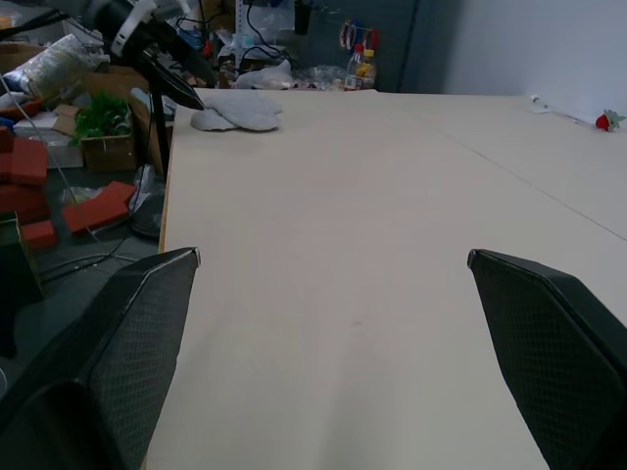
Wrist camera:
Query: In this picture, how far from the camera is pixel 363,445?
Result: I'd say 155 mm.
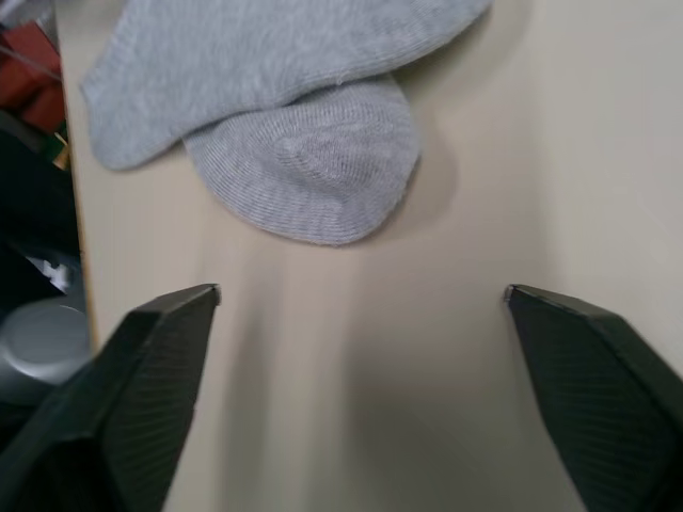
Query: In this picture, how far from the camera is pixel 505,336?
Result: I'd say 101 mm.
